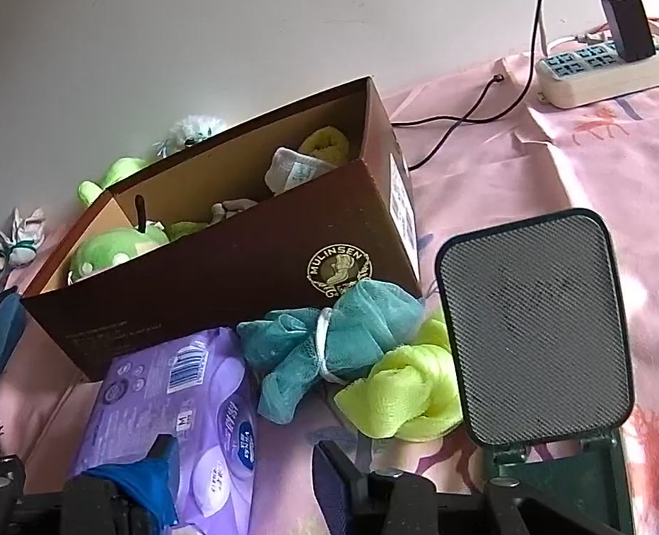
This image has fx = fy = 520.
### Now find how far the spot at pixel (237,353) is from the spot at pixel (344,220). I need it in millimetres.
About 107 mm.

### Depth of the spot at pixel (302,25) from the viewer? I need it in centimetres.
69.3 cm.

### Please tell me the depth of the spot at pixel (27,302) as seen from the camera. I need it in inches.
15.5 in.

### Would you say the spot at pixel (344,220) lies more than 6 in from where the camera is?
yes

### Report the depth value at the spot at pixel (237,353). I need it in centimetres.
32.5 cm from the camera.

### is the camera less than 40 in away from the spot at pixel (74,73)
yes

